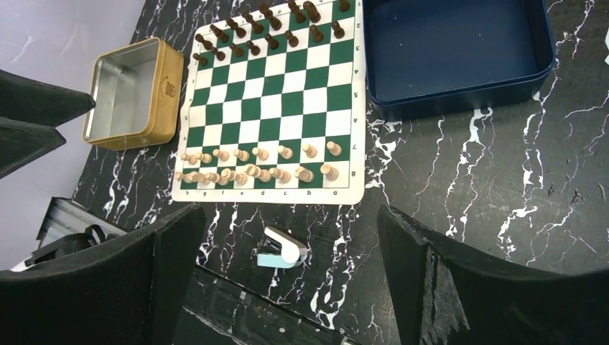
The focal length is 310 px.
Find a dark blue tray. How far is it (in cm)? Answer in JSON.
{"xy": [459, 53], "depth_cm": 38.8}
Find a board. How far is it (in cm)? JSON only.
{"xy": [280, 97], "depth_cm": 48.3}
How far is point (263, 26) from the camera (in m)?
0.53
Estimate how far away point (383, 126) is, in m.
0.41
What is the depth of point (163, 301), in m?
0.11
